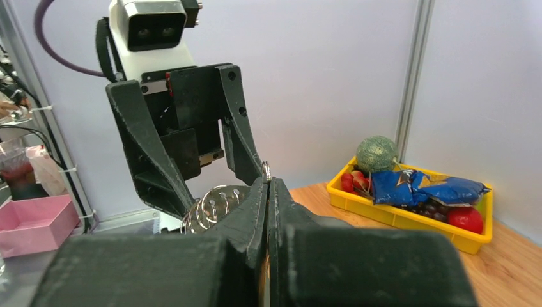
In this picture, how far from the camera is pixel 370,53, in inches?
32.3
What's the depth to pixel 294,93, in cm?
79.5
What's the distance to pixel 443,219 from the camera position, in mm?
621
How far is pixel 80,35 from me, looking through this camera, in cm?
58.0
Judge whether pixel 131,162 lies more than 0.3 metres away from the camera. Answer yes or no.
No.
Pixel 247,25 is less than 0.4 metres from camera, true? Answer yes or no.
No.
